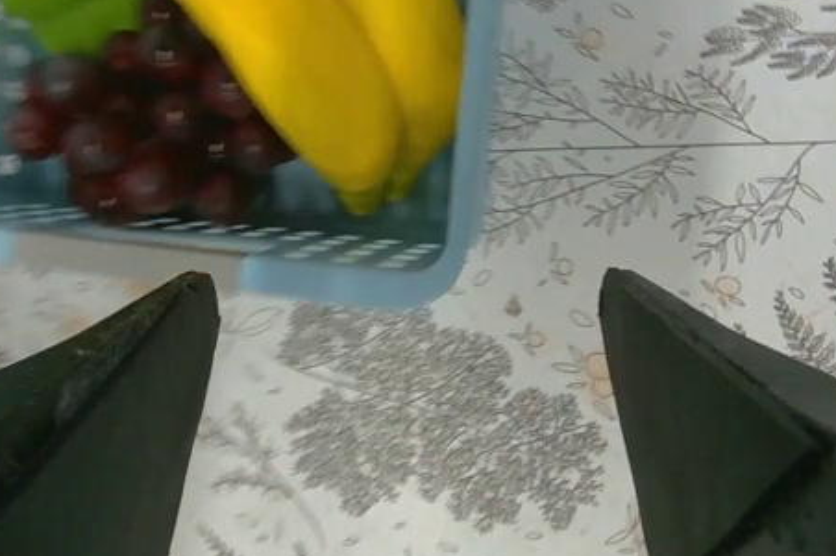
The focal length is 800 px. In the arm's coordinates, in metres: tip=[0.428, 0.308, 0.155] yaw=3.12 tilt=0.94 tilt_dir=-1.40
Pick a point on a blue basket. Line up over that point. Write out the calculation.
Blue basket: pixel (322, 259)
Where the gripper would land: (513, 257)
Offset right in the image ≈ -0.046 m
Offset up in the image ≈ 0.002 m
Image right, in the arm's axes = (cos(yaw), sin(yaw)) = (cos(3.12), sin(3.12)) = (-1.000, 0.022)
Image up, in the arm's axes = (-sin(yaw), cos(yaw)) = (-0.022, -1.000)
Move = offset right · image right + offset up · image up = -0.046 · (-1.000, 0.022) + 0.002 · (-0.022, -1.000) = (0.046, -0.003) m
Goal = tip + move = (0.428, 0.308) + (0.046, -0.003) = (0.474, 0.305) m
Distance to move = √(0.046² + (-0.003)²) = 0.046 m
Lined up to begin with (within 0.02 m)? 0.046 ≥ 0.02, so no
